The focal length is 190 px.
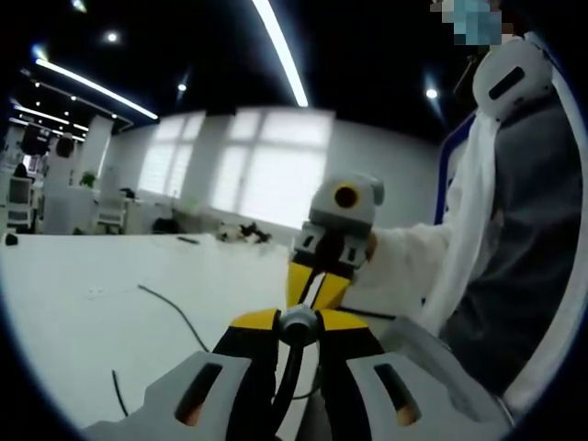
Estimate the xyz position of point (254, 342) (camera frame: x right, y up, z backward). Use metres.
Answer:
(-0.017, -0.049, -0.067)

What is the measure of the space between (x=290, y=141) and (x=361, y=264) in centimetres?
255.4

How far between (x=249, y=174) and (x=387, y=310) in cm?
266.2

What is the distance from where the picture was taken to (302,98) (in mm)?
2071

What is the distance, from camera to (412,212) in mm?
2130

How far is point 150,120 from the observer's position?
9.785 ft

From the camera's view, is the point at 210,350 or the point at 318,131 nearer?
the point at 210,350

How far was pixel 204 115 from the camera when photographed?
2729 millimetres

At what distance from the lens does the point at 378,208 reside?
2.226 m

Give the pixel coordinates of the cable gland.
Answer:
[296,323]

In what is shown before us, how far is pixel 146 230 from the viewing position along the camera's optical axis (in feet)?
4.417

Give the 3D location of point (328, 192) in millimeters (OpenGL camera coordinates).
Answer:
(36, 33, -217)

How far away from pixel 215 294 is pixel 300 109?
2.638 metres

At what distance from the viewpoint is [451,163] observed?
1.737 metres

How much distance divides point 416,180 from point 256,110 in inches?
97.78

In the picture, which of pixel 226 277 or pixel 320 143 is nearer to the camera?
pixel 226 277

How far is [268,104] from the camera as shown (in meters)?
2.536

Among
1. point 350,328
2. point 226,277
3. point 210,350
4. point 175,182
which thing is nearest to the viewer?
point 350,328
